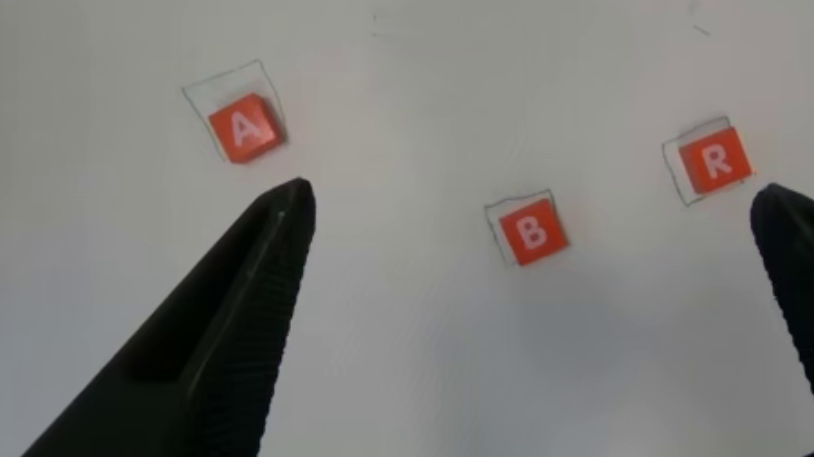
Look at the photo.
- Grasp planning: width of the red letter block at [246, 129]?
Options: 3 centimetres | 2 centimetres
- 3 centimetres
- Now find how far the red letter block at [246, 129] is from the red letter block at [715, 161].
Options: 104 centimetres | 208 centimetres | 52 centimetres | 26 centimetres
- 26 centimetres
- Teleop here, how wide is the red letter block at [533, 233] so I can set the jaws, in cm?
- 3 centimetres
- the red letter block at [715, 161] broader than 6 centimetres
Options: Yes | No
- No
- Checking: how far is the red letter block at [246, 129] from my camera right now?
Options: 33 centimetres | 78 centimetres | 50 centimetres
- 33 centimetres
